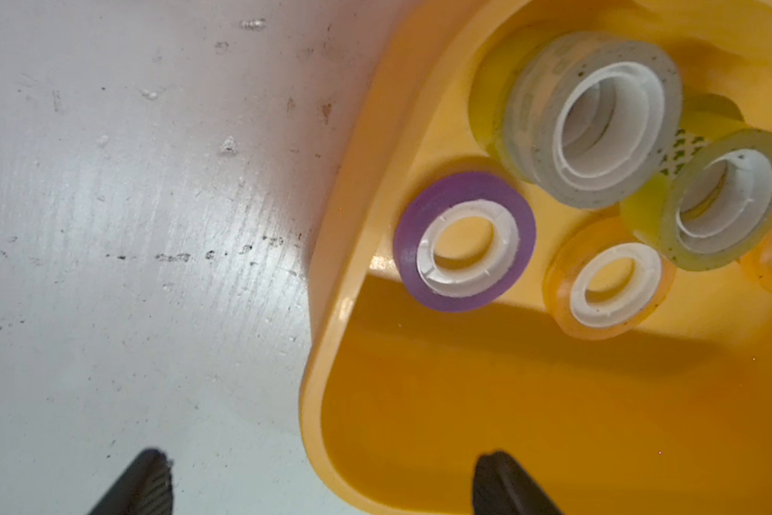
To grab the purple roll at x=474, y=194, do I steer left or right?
Right

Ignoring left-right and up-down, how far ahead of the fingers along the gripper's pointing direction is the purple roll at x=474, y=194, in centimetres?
~10.2 cm

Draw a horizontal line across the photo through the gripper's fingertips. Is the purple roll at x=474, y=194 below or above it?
Above

